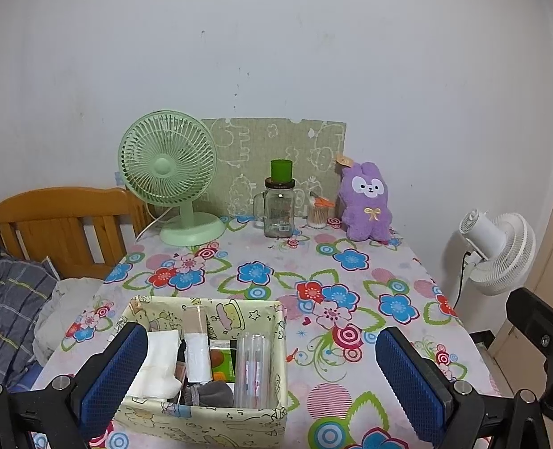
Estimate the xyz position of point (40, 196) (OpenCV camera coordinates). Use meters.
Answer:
(-0.839, -0.123, 0.713)

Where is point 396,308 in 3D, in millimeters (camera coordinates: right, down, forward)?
(221, 149, 449)

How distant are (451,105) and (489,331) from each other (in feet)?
4.07

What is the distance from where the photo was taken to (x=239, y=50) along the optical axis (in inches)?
24.40

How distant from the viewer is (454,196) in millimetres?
797

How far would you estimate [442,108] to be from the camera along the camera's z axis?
0.68 meters

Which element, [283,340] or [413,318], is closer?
[283,340]

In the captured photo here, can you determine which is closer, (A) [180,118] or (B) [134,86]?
(A) [180,118]

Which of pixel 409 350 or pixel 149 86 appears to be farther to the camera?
pixel 149 86

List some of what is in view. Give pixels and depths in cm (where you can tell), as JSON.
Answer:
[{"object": "small cotton-swab jar", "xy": [318, 213], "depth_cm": 72.9}, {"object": "flowered table", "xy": [347, 327], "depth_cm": 41.0}, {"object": "white floor fan", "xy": [499, 247]}, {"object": "pale yellow storage box", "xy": [208, 381], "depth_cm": 27.3}, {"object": "purple plush rabbit", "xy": [365, 203], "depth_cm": 67.4}, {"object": "green desk fan", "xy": [168, 175], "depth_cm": 52.1}]

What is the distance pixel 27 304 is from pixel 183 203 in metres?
0.68

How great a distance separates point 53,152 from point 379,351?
3.402 ft

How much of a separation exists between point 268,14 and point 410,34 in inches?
15.94

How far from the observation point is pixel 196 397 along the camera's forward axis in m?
0.24

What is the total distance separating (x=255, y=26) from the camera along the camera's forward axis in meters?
0.59

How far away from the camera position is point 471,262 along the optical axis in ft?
2.34

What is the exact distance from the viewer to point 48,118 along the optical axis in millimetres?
636

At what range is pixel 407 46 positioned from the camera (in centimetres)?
60.7
